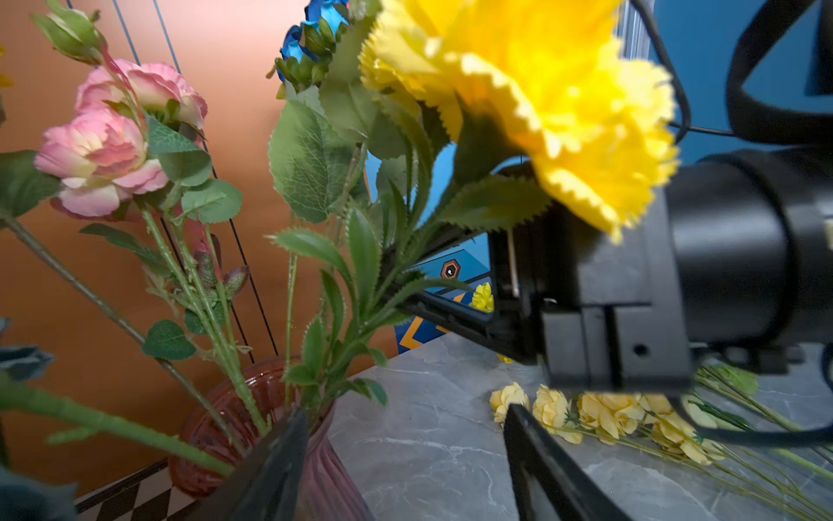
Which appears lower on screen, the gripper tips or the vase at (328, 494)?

the vase at (328, 494)

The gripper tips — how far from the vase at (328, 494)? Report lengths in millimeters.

168

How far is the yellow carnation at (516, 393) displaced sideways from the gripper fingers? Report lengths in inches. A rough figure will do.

right 6

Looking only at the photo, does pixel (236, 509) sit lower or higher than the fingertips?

lower

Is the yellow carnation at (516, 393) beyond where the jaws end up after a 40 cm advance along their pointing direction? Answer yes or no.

no

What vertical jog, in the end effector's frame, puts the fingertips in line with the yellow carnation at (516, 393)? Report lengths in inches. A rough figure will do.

down 9

